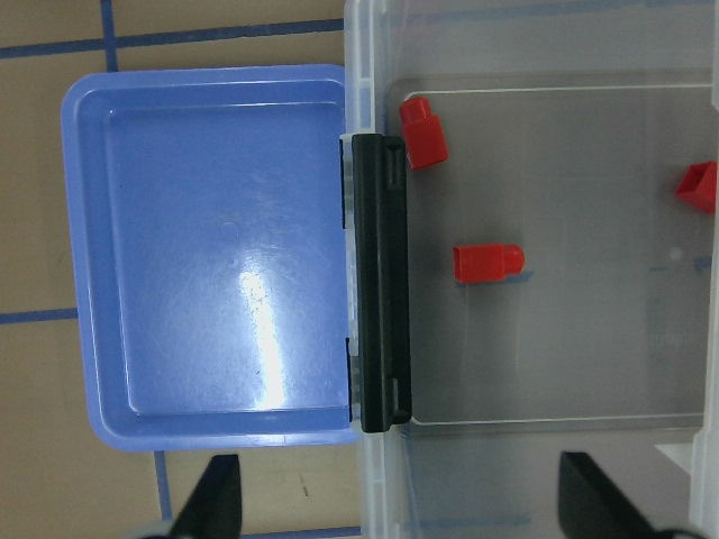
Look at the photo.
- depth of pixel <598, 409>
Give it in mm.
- The depth is 494 mm.
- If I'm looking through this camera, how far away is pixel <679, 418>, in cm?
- The camera is 49 cm from pixel <679, 418>.
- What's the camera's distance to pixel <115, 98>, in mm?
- Estimated at 450 mm.
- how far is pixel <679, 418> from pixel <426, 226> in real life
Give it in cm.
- Around 30 cm, point to point.
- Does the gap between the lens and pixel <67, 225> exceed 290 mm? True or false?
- true
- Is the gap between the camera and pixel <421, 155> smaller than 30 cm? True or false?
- false
